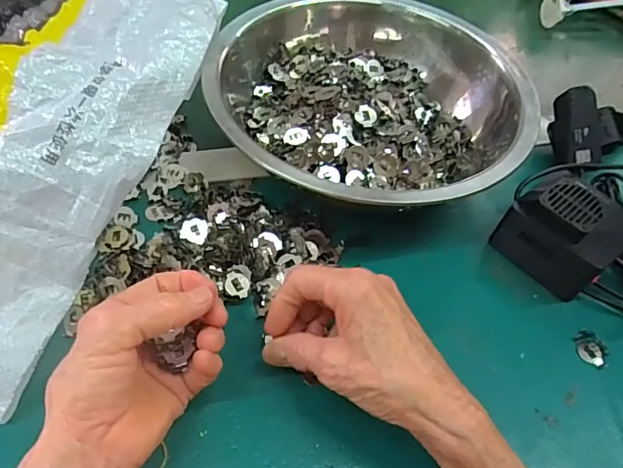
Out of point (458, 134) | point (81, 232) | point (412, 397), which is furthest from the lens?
point (458, 134)

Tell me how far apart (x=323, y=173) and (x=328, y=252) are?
0.199 ft

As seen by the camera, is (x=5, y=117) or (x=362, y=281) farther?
(x=5, y=117)

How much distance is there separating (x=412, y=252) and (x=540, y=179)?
11.3 cm

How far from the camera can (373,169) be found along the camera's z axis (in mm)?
374

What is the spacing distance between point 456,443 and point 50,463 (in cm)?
19.0

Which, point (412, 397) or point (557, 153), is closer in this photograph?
point (412, 397)

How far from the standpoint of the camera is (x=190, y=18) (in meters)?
0.360

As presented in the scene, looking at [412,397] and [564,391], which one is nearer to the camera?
[412,397]

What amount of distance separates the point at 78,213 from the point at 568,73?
54.7cm

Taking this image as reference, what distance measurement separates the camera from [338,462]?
0.938ft

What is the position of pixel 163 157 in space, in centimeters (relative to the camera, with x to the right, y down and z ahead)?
(-12.8, -6.4, 42.0)

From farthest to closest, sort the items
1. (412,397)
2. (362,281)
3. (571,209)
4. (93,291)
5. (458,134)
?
1. (458,134)
2. (571,209)
3. (93,291)
4. (362,281)
5. (412,397)

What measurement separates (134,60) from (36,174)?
3.89 inches

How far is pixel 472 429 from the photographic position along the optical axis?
23.7 centimetres

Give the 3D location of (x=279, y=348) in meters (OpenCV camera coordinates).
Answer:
(-0.021, 0.071, 0.295)

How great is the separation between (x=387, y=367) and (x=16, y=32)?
315 mm

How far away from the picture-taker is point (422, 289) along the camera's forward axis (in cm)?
37.6

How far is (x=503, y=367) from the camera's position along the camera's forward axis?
1.114ft

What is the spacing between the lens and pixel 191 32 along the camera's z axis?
13.71 inches

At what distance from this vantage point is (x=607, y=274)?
0.401 metres

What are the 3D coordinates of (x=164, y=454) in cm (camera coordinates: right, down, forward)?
(-8.7, 13.0, 27.5)

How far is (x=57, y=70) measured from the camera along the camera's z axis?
298 millimetres
